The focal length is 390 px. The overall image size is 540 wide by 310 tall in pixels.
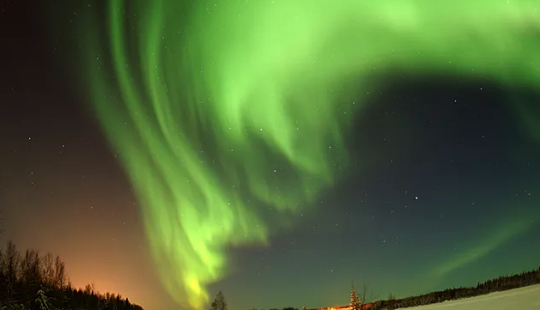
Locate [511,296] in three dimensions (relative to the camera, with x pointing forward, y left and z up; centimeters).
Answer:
(6820, -4333, -2536)

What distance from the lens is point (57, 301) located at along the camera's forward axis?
65.9 meters

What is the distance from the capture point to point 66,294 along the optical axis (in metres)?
74.2

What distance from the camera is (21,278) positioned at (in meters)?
63.2

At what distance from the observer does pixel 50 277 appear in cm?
7521

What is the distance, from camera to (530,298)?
59111 millimetres

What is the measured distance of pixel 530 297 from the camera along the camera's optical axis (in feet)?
197

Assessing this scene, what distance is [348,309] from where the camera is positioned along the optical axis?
2869 centimetres

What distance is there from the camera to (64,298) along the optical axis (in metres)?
67.7

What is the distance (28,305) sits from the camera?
53.1 meters
